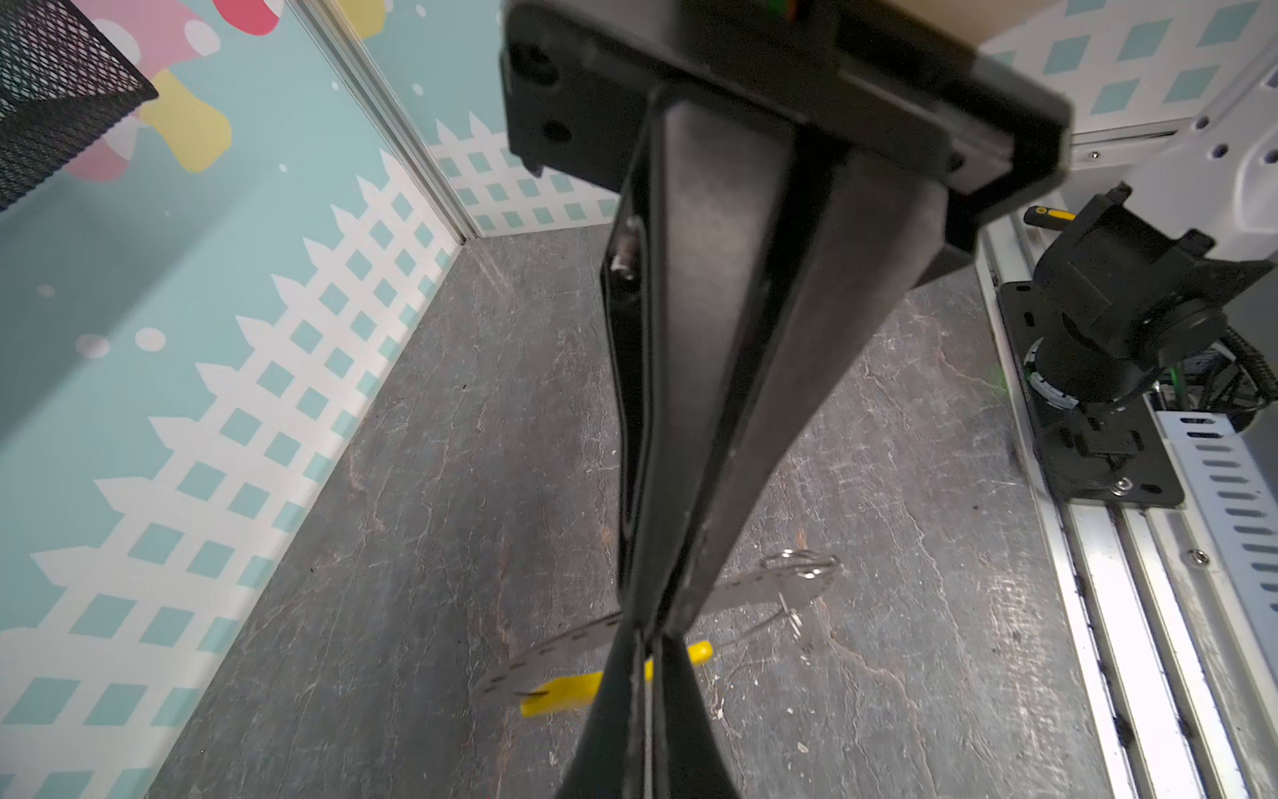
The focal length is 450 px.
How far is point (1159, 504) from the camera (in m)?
0.300
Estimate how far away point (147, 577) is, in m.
0.424
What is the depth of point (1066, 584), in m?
0.298
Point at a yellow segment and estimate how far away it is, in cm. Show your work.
Location: (193, 126)
Edge pixels: (164, 139), (202, 101)
Span in the image = √((202 − 164)² + (139 − 101)²) = 54 px
Actual span ≈ 5.2 cm
Depth = focal length × actual span / span in the image = 450 × 5.2 / 54 = 43.3 cm
